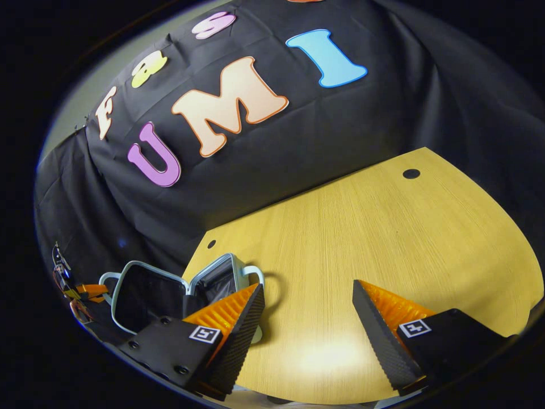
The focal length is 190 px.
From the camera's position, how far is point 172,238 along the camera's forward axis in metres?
0.99

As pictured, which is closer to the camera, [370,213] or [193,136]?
[370,213]

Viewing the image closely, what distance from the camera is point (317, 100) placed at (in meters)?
0.49

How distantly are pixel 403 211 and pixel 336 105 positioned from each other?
0.43 metres

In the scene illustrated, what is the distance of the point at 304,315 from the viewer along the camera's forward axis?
1.020 feet

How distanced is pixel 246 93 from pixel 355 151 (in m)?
0.46

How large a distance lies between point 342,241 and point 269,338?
12.81 inches

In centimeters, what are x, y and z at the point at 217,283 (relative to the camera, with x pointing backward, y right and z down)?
(-52.8, -19.1, 28.8)

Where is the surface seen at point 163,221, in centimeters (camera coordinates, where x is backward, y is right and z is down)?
(-93.0, -65.5, 10.1)

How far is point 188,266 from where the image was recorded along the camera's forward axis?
0.79 meters

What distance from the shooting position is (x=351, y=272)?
0.34 m

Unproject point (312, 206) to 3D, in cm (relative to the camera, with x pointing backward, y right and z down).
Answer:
(-62.1, 13.8, 0.8)

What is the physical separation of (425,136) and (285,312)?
0.82 m

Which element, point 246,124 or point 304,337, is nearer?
point 304,337

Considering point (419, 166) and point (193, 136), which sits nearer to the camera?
point (419, 166)

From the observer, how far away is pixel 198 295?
0.49 meters

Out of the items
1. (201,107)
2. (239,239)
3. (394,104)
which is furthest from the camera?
(239,239)

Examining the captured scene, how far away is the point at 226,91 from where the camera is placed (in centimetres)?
51.6

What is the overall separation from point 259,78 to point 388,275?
2.411 ft

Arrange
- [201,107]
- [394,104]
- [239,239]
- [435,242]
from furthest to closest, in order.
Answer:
[239,239] > [201,107] > [394,104] > [435,242]

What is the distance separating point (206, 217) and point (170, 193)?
0.24 m

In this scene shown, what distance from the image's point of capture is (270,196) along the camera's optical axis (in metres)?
0.75

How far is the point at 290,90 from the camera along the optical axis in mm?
489
